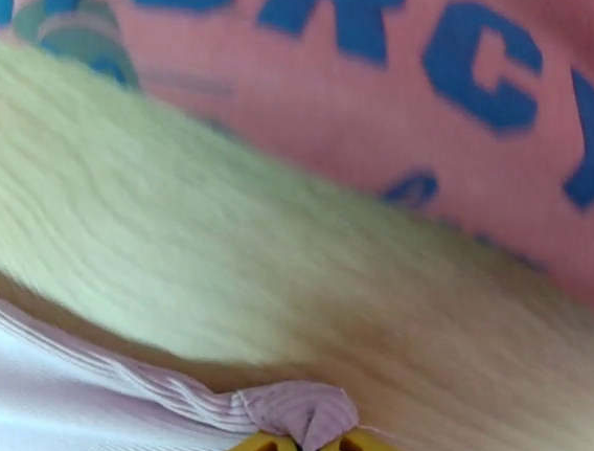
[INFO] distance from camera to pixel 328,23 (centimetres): 5.9
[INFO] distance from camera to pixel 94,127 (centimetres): 8.6
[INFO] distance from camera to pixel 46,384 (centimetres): 9.4
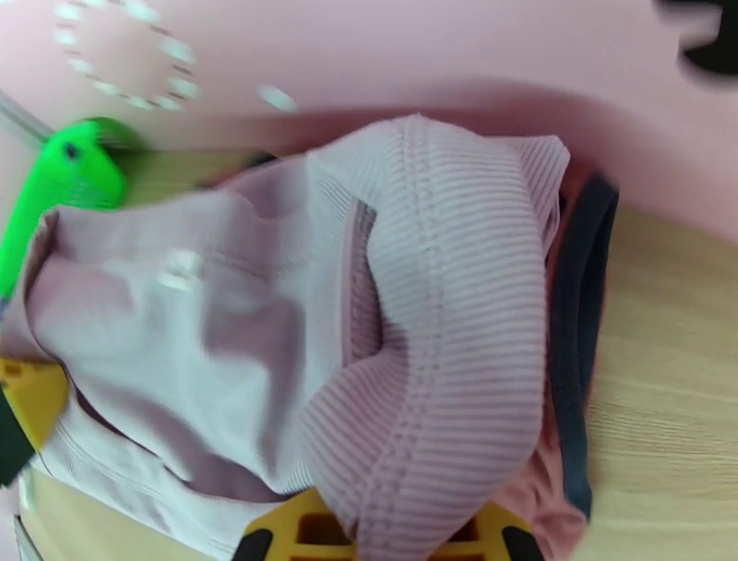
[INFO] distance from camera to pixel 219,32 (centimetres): 18.4
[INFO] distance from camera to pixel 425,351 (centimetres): 7.1
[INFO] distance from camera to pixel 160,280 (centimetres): 11.5
